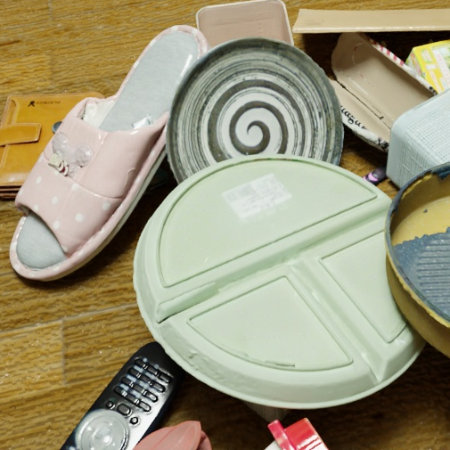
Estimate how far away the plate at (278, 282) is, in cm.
61.2
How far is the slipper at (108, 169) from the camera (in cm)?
74.0
